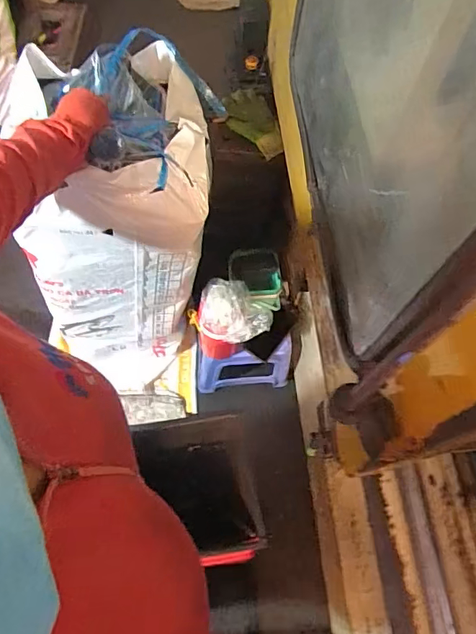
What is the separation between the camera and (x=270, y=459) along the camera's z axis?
4.451ft

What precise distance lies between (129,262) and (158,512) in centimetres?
57.2

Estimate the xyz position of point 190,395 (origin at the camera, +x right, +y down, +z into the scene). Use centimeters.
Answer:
(-15.1, 24.7, 143.9)

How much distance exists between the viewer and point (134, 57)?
74.1 cm

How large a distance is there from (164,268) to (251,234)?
48.6 cm

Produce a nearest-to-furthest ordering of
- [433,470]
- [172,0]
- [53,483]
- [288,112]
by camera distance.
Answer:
[53,483] → [433,470] → [288,112] → [172,0]

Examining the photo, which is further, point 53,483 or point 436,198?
point 436,198

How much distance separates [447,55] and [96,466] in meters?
0.57

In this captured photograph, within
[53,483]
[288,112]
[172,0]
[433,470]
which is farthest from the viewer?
[172,0]

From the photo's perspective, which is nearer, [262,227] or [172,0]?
[262,227]

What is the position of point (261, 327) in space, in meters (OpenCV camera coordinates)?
(0.051, 0.022, 1.018)

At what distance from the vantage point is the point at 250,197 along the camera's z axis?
4.083ft

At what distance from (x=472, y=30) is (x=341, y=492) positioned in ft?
3.08

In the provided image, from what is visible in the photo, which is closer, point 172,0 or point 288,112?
point 288,112

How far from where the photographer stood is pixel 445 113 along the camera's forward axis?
23.22 inches

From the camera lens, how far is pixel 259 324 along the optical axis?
1.02 metres

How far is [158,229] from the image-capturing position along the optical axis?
2.405 ft

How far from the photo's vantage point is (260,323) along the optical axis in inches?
40.03

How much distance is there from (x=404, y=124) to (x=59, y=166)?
1.517 feet

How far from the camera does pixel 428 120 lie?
605 mm

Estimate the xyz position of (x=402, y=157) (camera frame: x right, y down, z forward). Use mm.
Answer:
(235, -230, 656)

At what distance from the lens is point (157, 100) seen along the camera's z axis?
29.69 inches

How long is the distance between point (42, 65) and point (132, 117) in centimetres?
16.6
